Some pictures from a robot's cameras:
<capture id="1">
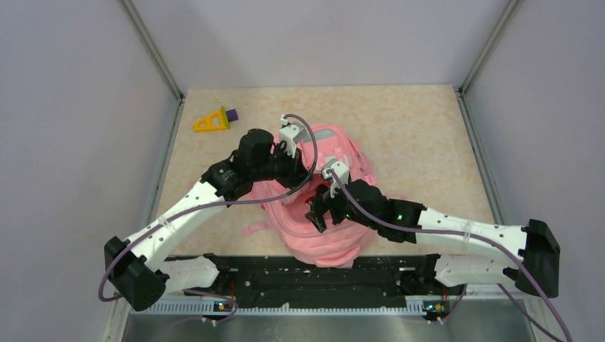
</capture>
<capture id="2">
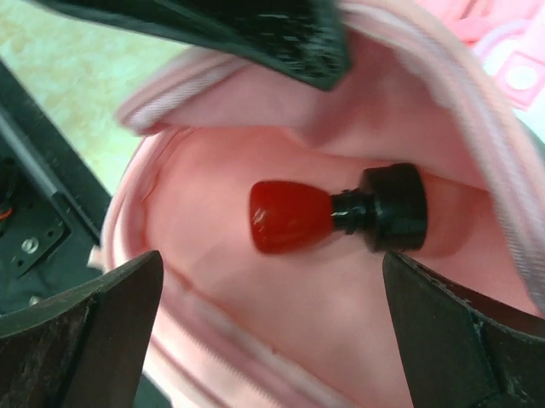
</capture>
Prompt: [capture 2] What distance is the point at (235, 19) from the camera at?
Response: 9.0 centimetres

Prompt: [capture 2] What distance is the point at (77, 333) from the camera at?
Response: 8.6 centimetres

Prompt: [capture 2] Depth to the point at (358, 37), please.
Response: 10.5 centimetres

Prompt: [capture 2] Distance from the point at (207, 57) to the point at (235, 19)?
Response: 1.9 centimetres

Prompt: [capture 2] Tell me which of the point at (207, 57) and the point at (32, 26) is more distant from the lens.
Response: the point at (32, 26)

